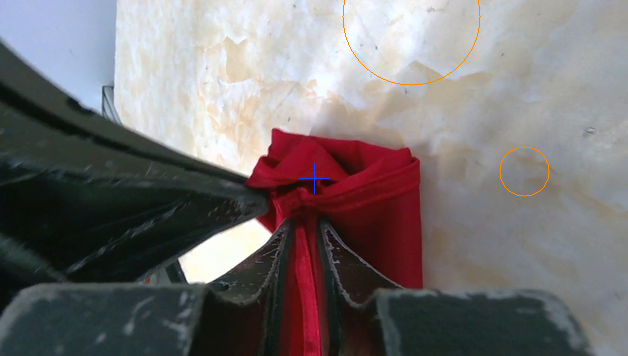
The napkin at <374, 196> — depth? About 118 mm.
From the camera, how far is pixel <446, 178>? About 114 mm.
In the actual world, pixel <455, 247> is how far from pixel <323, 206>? About 51 mm.
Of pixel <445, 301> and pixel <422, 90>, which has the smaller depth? Pixel <445, 301>.
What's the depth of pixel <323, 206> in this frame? About 126 mm.
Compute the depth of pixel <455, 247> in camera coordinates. About 115 mm.
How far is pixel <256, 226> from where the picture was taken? About 218 mm.
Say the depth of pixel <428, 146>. About 118 mm.
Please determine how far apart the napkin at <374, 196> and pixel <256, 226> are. About 120 mm.
